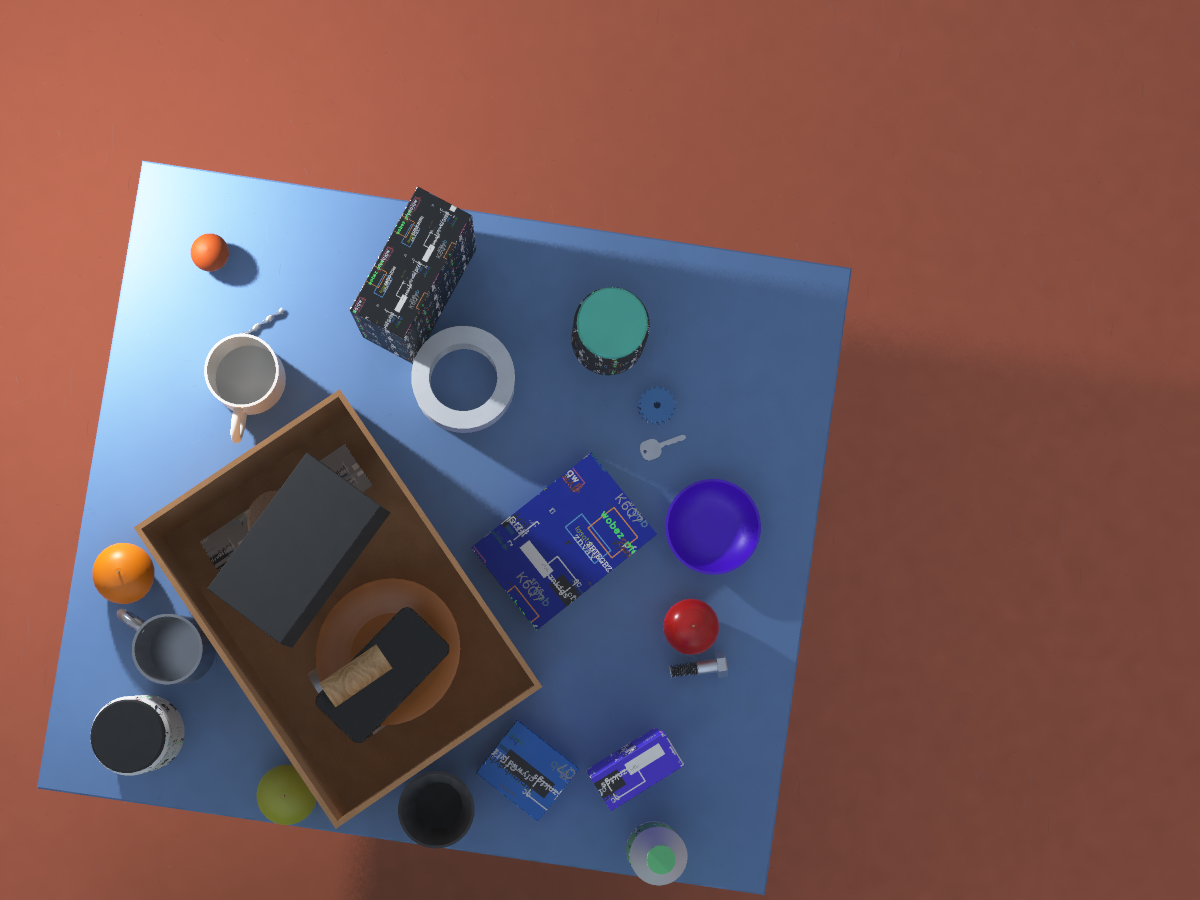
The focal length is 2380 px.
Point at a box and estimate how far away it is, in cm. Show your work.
Position in the image: (298, 551)
Edge pixels: (248, 619), (348, 482)
Span in the image = sqrt((348 - 248)^2 + (619 - 482)^2) = 170 px
Real span: about 17.7 cm
Depth = focal length * real span / span in the image = 2380 * 17.7 / 170 = 247.8 cm
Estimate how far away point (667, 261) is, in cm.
270.8
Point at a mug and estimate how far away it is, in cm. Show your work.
Position in the image: (244, 378)
Edge pixels: (227, 336), (261, 412)
Span in the image = sqrt((261 - 227)^2 + (412 - 336)^2) = 83 px
Real span: about 9.6 cm
Depth = focal length * real span / span in the image = 2380 * 9.6 / 83 = 275.3 cm
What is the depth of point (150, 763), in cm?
250.5
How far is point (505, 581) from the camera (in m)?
2.638
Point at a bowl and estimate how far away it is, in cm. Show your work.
Position in the image: (713, 526)
Edge pixels: (680, 560), (746, 493)
Span in the image = sqrt((746 - 680)^2 + (560 - 493)^2) = 94 px
Real span: about 10.6 cm
Depth = focal length * real span / span in the image = 2380 * 10.6 / 94 = 268.4 cm
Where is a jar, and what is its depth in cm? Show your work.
Position in the image: (137, 734)
Edge pixels: (128, 696), (146, 771)
Span in the image = sqrt((146 - 128)^2 + (771 - 696)^2) = 77 px
Real span: about 8.1 cm
Depth = focal length * real span / span in the image = 2380 * 8.1 / 77 = 250.4 cm
